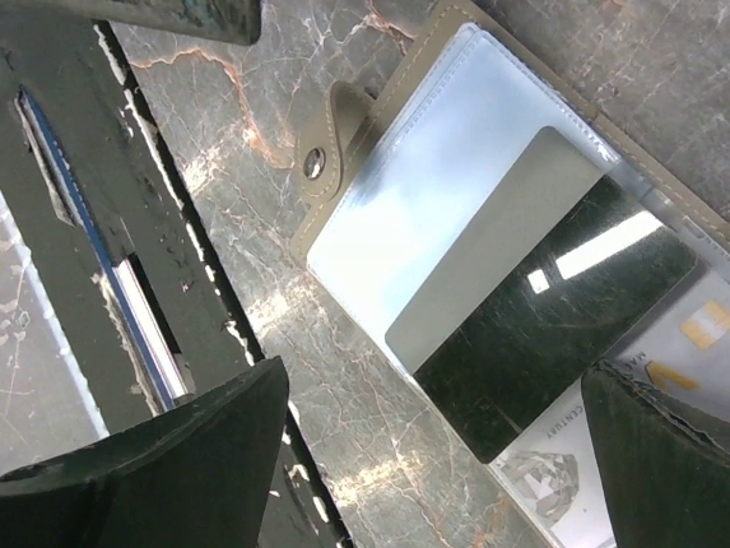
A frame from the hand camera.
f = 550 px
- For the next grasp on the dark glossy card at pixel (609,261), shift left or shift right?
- Right.
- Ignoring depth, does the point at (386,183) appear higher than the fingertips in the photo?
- Yes.
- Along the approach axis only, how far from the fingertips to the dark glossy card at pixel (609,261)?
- 1.7 cm.
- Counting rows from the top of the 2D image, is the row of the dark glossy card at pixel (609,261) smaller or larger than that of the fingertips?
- Smaller.
